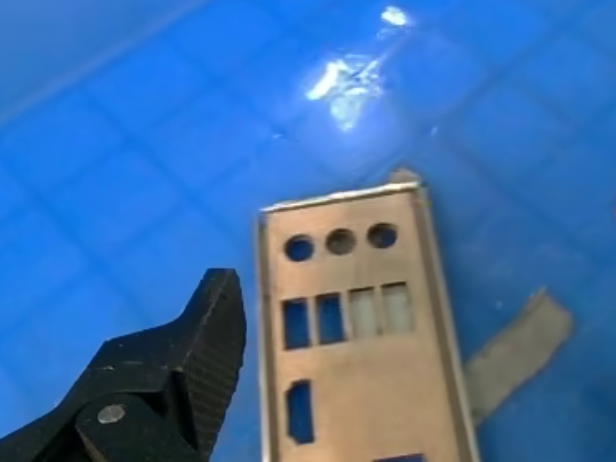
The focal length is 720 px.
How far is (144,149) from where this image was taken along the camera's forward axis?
30.7 cm

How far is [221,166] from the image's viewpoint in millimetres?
295

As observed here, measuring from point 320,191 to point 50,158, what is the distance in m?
0.115

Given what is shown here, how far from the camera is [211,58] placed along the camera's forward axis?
0.330m

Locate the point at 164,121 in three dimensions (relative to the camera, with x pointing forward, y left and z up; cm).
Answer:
(31.3, 5.8, 4.5)

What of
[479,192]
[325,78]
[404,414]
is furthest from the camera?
[325,78]

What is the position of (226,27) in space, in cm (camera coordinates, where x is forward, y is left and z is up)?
(34.1, 3.6, 9.3)

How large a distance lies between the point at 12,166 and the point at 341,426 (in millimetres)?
180

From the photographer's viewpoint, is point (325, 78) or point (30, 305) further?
point (325, 78)

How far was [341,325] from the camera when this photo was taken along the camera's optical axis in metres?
0.247

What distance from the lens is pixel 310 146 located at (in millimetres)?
292

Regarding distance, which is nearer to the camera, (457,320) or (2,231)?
(457,320)

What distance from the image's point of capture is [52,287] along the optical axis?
276mm

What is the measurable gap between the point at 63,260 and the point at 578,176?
0.195m

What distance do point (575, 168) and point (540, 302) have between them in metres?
0.060

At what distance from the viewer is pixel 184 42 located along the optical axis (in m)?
0.340

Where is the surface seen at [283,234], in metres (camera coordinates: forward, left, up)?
(0.269, 0.008, -0.001)

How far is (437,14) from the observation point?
322mm

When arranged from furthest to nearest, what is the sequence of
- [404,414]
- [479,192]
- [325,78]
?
[325,78]
[479,192]
[404,414]

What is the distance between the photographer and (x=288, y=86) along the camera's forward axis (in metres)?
0.313

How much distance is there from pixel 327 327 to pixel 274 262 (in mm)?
32

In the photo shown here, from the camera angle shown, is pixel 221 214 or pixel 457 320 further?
pixel 221 214

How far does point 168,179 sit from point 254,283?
0.062 m
